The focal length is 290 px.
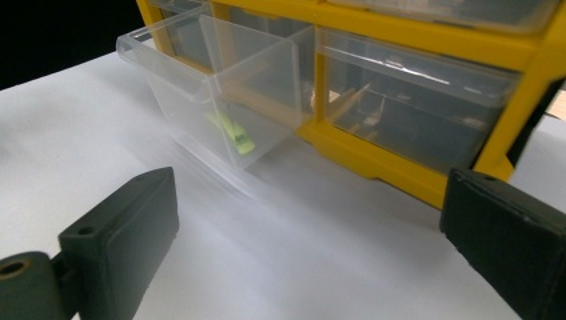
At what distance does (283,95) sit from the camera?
0.692ft

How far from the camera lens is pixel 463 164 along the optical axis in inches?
7.11

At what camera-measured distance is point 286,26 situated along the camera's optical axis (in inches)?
8.44

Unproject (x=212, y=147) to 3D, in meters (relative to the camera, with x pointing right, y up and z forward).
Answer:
(-0.053, 0.009, 0.222)

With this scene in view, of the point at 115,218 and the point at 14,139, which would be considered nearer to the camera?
the point at 115,218

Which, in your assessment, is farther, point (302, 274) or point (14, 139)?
point (14, 139)

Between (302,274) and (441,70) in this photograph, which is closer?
(441,70)

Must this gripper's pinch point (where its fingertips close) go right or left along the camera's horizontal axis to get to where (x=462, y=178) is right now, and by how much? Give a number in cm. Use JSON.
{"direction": "right", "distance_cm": 4.2}

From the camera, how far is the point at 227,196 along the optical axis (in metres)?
0.230

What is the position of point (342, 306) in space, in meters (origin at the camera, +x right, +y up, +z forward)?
(0.034, -0.084, 0.165)

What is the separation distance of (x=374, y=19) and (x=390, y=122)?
0.236ft

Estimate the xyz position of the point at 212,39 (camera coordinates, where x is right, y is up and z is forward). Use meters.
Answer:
(-0.063, 0.109, 0.261)

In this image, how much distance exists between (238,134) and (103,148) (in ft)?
0.563

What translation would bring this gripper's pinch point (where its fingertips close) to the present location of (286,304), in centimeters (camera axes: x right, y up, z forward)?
(-0.7, -7.8, 5.5)

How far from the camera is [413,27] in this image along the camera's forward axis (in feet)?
0.497

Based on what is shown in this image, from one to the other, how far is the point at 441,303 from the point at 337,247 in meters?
0.065

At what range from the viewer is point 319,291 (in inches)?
6.76

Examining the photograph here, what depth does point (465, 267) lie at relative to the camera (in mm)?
175

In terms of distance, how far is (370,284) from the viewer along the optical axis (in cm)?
17.2

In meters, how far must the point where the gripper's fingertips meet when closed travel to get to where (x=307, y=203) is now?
0.111

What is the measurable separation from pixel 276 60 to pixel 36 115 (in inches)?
12.74

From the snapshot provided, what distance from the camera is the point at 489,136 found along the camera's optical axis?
154 millimetres

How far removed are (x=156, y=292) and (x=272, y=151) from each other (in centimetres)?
14.3

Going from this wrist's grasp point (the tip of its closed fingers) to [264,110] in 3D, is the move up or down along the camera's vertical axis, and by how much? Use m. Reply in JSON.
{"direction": "up", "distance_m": 0.041}

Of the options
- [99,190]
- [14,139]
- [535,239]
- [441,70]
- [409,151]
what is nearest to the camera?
[535,239]

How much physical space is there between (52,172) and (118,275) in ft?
0.879

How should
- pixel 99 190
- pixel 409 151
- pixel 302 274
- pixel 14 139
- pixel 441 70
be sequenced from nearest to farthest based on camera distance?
pixel 441 70
pixel 302 274
pixel 409 151
pixel 99 190
pixel 14 139
